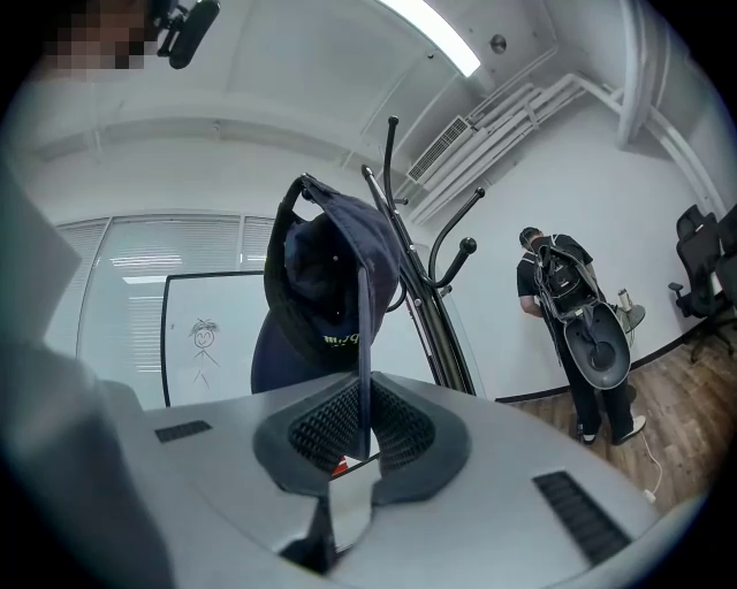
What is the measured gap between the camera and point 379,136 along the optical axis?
1.676 meters

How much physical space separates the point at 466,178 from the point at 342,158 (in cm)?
159.8

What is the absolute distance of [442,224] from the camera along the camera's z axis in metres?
2.277

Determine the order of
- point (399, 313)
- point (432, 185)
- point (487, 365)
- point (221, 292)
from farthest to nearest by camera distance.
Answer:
point (432, 185), point (487, 365), point (399, 313), point (221, 292)

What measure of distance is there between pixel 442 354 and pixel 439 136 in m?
2.236

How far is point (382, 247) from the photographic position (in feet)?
0.427

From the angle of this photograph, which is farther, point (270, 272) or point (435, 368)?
point (435, 368)

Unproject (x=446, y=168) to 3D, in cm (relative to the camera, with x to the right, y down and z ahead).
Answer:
(90.4, -141.4, 168.6)

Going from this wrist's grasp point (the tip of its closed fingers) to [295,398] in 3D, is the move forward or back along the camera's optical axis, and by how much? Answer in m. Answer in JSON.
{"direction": "back", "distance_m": 0.038}

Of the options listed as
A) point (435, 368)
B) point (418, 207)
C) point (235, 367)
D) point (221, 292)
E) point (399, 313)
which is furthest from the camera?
point (418, 207)

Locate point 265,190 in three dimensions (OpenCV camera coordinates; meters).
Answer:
(-0.921, -0.891, 1.298)

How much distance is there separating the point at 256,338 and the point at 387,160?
0.702 metres

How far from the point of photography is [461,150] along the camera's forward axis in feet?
4.885

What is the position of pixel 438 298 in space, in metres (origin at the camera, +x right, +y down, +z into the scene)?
(0.119, 0.015, 0.286)

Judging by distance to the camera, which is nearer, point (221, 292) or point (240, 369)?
point (240, 369)

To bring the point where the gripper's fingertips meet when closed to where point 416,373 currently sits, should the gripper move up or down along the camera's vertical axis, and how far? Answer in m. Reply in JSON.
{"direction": "down", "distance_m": 0.384}

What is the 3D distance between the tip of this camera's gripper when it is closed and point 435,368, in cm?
20.9

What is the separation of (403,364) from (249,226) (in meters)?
1.393

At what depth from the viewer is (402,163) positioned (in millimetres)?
2118

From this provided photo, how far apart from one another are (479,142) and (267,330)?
242.3 centimetres

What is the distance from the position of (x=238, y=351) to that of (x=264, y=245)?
2.793 feet

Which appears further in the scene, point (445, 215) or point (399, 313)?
point (445, 215)

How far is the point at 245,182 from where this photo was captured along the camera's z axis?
1.216 metres

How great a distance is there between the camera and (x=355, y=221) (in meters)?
0.132

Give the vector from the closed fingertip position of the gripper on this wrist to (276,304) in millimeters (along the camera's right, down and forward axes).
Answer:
(-85, -38, 56)

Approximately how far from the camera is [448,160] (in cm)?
163.4

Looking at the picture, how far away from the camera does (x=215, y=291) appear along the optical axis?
0.561 metres
